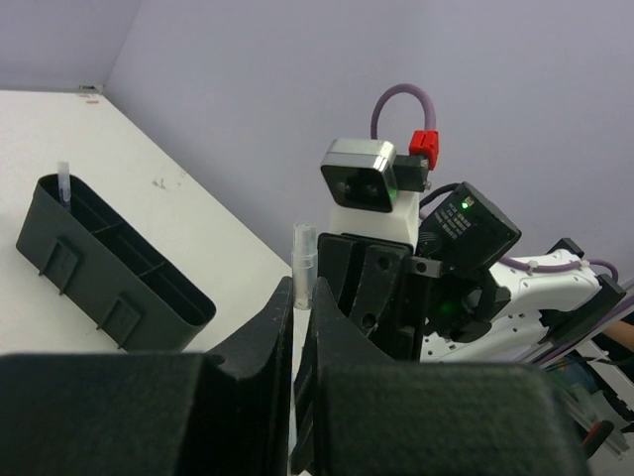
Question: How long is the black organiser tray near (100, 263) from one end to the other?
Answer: 22.7 cm.

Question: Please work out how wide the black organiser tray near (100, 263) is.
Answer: 10.7 cm.

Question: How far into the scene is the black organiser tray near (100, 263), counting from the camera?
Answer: 41.1 cm.

